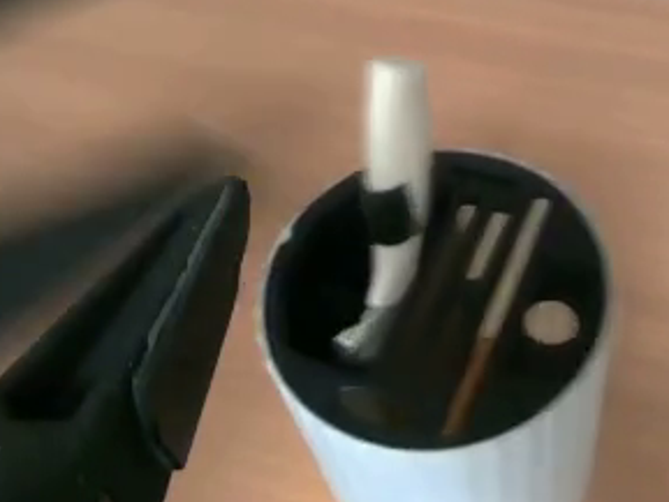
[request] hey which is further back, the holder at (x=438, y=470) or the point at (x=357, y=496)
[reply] The point at (x=357, y=496)
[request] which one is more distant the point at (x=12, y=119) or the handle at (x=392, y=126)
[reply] The point at (x=12, y=119)
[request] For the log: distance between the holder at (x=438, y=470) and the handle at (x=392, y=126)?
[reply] 138 millimeters
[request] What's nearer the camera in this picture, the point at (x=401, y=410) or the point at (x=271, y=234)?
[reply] The point at (x=401, y=410)
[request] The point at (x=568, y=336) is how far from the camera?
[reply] 303 millimeters
